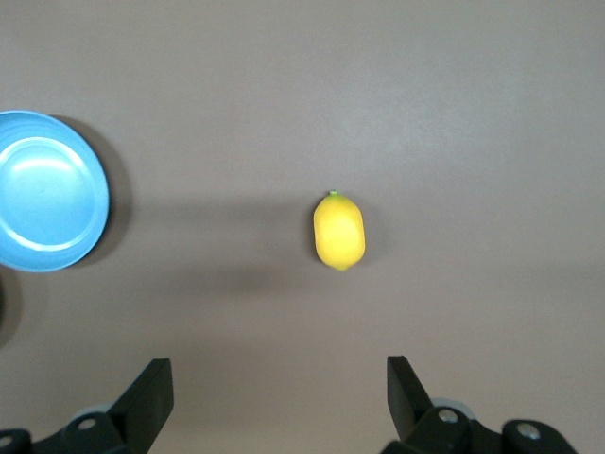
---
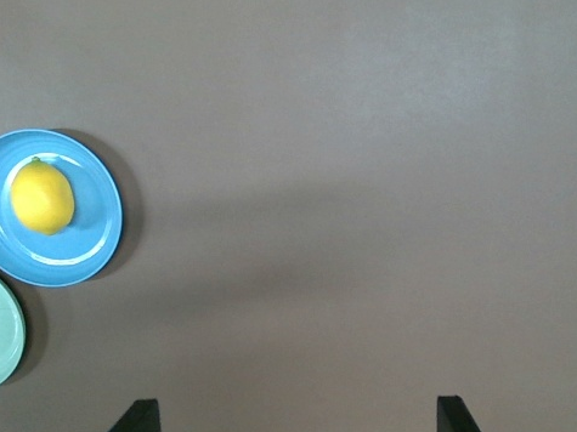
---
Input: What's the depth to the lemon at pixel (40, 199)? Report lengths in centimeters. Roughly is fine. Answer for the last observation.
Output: About 56 centimeters from the camera.
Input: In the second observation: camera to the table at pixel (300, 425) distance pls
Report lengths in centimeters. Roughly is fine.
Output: Maybe 64 centimeters.
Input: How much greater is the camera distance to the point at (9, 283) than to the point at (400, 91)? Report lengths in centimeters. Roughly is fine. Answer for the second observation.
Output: By about 11 centimeters.
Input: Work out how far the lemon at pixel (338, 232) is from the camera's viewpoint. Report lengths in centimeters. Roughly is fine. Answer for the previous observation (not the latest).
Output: Depth: 40 centimeters.
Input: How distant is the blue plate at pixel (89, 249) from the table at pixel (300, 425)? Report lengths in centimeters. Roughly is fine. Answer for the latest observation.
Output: I'd say 37 centimeters.
